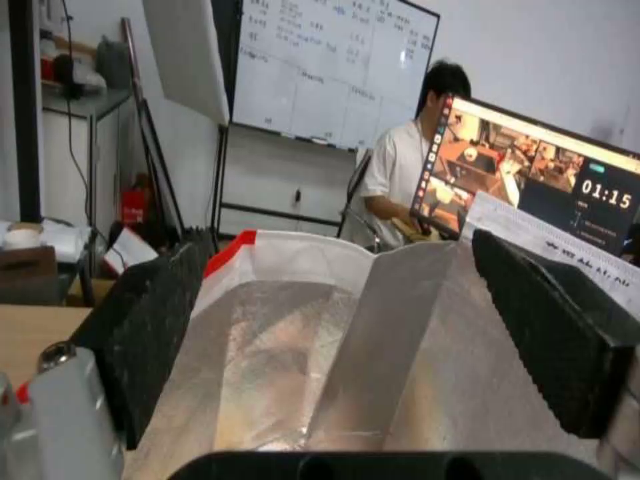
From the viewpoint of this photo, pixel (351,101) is 2.797 metres away.
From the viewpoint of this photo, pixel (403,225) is 1.497 metres away.
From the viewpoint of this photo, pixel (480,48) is 3.032 metres away.
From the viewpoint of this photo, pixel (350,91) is 2.768 metres away.
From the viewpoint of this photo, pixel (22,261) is 0.818 metres away.
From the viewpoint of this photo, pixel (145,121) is 2.401 metres away.
